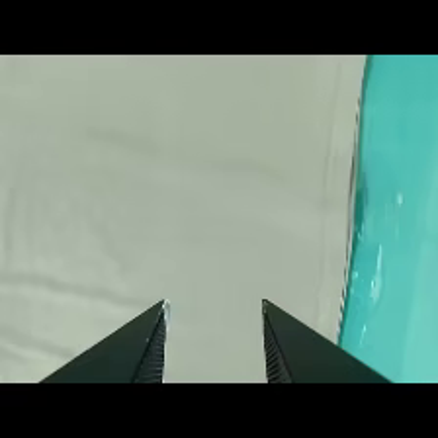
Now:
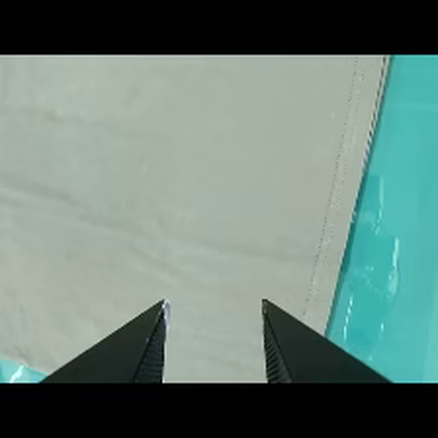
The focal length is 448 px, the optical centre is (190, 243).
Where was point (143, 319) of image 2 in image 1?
on the gripper
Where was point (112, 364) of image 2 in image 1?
on the gripper
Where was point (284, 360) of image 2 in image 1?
on the gripper
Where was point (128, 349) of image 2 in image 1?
on the gripper
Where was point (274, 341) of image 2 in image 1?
on the gripper
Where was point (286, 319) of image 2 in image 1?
on the gripper
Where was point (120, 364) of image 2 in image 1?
on the gripper
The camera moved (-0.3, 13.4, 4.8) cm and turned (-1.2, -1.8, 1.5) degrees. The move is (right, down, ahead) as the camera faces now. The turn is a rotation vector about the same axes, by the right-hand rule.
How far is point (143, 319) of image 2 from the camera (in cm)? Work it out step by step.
Match in image 1: it moves with the camera, so can't triangulate
Depth by eye ≈ 14.5 cm
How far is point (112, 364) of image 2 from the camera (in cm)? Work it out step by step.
Match in image 1: it moves with the camera, so can't triangulate
Depth by eye ≈ 11.3 cm
